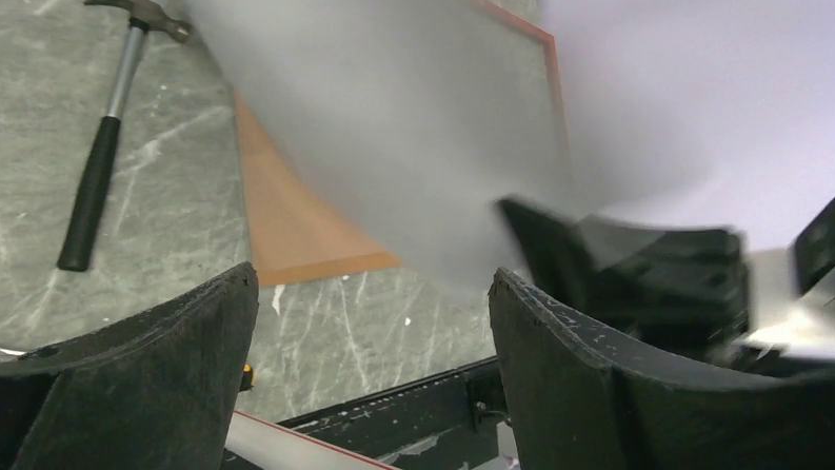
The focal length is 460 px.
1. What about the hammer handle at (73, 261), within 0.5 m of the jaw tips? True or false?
true
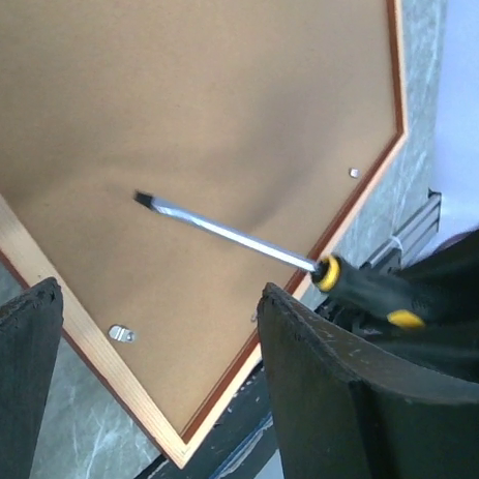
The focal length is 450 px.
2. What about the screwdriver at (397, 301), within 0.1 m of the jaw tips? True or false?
false
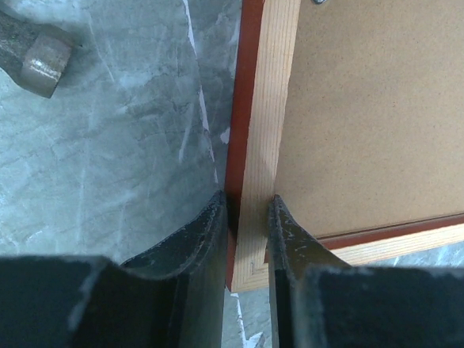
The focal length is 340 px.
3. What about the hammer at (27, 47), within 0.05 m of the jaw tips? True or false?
false
